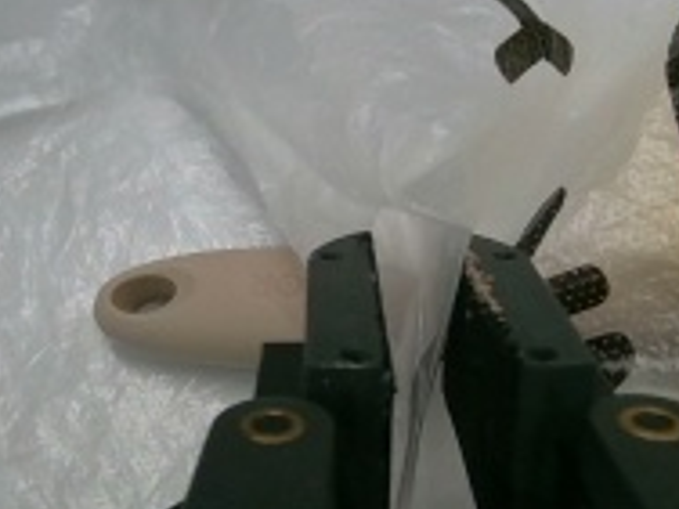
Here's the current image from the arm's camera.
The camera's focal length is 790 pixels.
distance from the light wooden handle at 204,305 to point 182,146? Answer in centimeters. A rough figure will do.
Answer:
6 cm
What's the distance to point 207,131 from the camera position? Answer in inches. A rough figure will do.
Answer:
7 in
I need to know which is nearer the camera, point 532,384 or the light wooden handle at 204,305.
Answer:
point 532,384
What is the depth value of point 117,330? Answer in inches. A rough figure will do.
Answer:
5 in
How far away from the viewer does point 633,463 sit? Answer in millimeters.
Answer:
64 mm
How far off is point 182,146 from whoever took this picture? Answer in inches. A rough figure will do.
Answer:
7 in
